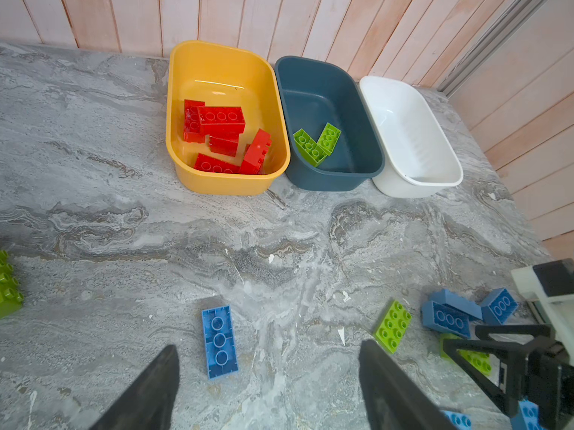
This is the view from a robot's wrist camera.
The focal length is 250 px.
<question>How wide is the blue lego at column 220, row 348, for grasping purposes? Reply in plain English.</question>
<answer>The blue lego at column 220, row 348 has a width of 3.1 centimetres.</answer>
